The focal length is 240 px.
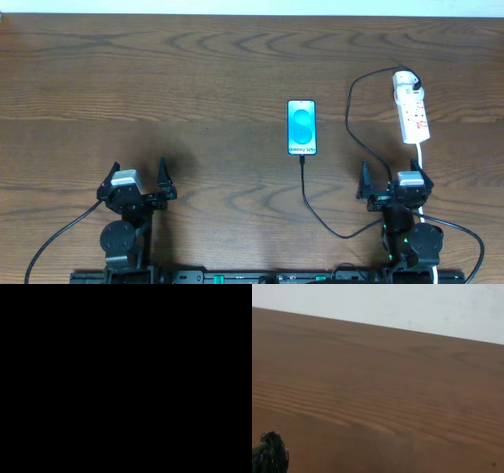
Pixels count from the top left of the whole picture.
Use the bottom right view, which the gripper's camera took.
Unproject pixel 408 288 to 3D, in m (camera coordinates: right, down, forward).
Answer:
(0.071, -0.208, 0.554)

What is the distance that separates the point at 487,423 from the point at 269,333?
47.2cm

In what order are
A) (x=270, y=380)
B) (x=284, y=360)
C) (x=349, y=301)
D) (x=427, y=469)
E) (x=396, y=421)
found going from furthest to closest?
(x=349, y=301)
(x=284, y=360)
(x=270, y=380)
(x=396, y=421)
(x=427, y=469)

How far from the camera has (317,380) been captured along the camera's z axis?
0.412 m

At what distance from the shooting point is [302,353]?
1.589 ft

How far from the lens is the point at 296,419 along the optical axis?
338mm

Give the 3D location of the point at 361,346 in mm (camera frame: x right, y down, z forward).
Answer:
(-34, -68, 522)

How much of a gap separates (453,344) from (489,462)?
327 mm

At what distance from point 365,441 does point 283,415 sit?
0.119 metres

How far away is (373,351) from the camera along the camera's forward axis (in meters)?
0.509

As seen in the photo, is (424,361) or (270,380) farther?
(424,361)

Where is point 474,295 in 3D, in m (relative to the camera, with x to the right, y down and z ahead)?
(0.218, -0.188, 0.527)

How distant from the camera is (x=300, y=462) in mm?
284

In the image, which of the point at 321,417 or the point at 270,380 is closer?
the point at 321,417

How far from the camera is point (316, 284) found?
600 mm

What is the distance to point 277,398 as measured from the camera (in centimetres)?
37.2

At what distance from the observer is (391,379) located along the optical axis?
0.426 metres

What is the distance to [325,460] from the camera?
0.286 m

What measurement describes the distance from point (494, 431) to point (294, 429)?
0.271m

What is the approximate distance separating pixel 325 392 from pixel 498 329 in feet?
1.400

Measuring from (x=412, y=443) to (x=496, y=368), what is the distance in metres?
0.277

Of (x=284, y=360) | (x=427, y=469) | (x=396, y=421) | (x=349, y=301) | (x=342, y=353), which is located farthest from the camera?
(x=349, y=301)

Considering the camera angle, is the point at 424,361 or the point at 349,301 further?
the point at 349,301
